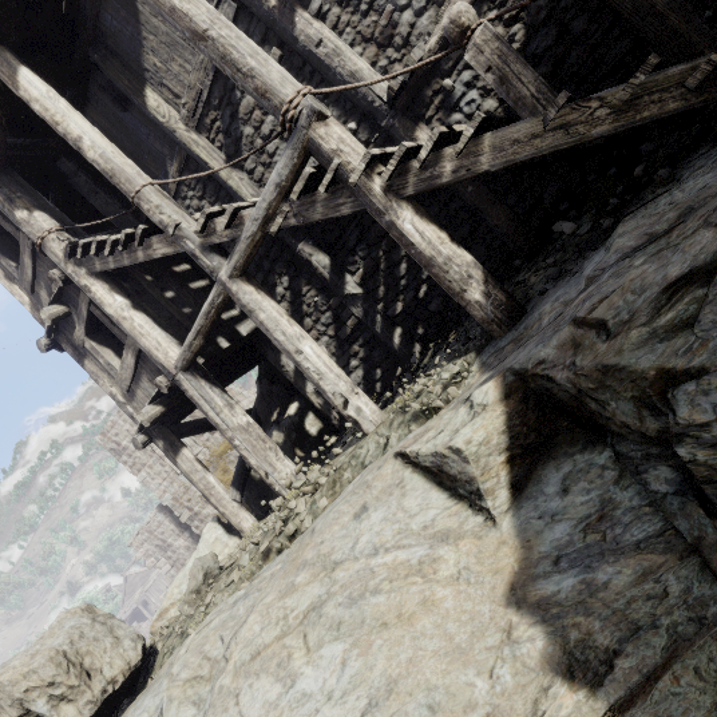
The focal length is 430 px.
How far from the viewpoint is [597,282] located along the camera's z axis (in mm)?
3496

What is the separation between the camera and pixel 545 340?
3.56 m

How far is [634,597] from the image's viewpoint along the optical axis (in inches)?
93.5

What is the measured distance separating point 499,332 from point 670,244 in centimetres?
185

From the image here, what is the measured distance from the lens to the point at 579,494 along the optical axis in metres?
3.00

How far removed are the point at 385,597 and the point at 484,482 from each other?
121cm

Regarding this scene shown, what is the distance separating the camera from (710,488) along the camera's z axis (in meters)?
2.25

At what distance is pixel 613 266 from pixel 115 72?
8.89 meters

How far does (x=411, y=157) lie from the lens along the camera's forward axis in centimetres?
466

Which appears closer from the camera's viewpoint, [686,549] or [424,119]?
[686,549]

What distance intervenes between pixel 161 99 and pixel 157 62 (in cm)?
54

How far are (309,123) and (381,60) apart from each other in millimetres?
2400

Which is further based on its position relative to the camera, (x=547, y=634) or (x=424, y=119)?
(x=424, y=119)

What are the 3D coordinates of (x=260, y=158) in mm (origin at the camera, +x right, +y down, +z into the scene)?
(-1712, -3412, 7535)

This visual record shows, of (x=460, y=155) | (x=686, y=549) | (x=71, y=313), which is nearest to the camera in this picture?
(x=686, y=549)

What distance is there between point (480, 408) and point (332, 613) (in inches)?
83.6

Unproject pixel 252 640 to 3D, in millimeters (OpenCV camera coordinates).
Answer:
(-1006, 2651, 3822)

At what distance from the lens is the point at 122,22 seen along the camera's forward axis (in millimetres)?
7553

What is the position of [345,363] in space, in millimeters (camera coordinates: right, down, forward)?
(-274, 116, 8506)

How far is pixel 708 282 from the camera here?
2.41m

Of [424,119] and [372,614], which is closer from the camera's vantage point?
[372,614]

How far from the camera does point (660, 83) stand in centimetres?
345

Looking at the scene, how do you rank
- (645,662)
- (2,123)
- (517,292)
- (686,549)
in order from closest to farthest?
(645,662) → (686,549) → (517,292) → (2,123)
